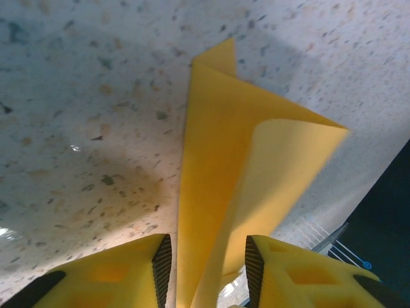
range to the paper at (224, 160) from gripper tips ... 3.2 cm
